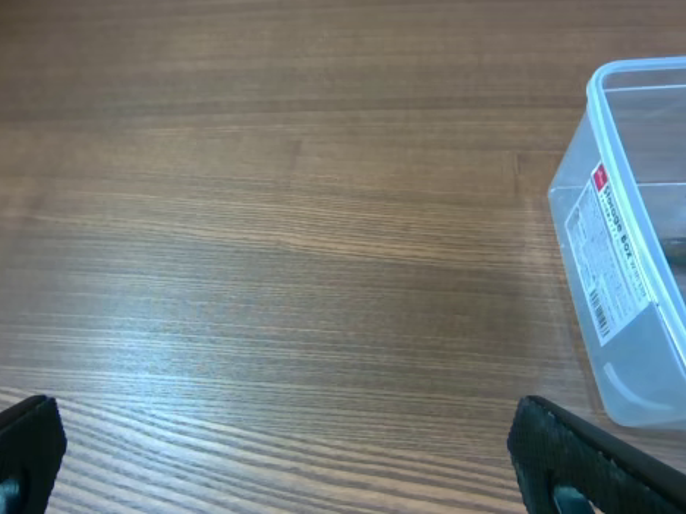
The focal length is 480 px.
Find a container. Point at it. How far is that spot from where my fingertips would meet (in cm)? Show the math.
Where the fingertips would meet: at (287, 420), depth ≈ 9.5 cm
Container: at (666, 139), depth ≈ 29.2 cm
Ahead = object depth - fingertip depth = 29.2 - 9.5 = 19.7 cm
Right of the fingertips ≈ 23.2 cm
Down from the fingertips ≈ -10.3 cm
Straight-line distance = √(ahead² + right² + down²) = √(19.7² + 23.2² + (-10.3)²) = 32.1 cm
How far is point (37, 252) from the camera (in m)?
0.357
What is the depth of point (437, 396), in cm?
27.5
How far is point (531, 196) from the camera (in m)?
0.333
